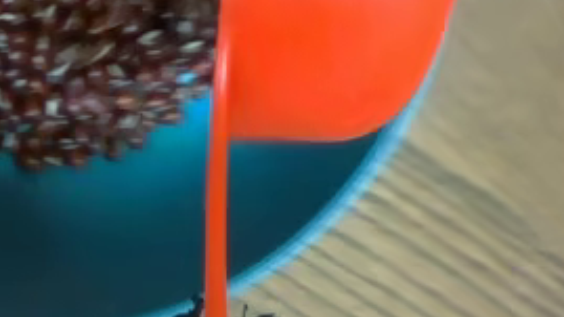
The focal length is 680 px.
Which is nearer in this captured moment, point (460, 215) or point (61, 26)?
point (61, 26)

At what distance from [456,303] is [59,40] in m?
0.204

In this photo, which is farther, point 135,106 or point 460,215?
point 460,215

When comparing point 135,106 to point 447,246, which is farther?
point 447,246

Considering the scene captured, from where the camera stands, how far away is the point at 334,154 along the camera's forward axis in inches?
6.35

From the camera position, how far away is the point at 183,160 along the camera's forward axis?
0.194 metres

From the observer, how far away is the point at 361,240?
0.279m

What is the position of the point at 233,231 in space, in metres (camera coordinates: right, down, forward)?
(-0.012, 0.017, 0.162)

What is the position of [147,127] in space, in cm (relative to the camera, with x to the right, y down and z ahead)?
(-3.9, -0.9, 19.5)

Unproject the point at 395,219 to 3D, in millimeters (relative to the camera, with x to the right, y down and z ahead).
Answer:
(45, 24, 282)

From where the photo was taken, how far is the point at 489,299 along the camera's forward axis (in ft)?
1.005

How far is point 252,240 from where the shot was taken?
157mm

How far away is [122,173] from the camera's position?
0.191 metres

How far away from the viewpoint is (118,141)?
0.192m

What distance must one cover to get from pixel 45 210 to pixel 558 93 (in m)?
0.223

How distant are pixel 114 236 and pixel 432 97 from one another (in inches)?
6.05

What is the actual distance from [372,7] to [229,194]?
8.8 cm

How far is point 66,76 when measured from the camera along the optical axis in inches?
6.99

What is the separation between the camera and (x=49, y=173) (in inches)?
7.28

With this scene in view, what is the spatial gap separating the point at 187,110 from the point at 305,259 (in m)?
0.098

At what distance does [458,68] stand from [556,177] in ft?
0.234
